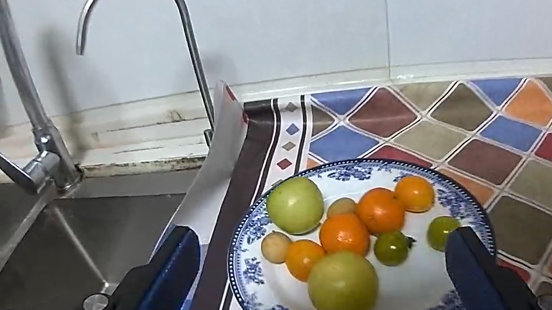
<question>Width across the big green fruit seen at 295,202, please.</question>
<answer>4.7cm</answer>
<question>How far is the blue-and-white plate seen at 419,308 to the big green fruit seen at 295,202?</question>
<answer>12.8cm</answer>
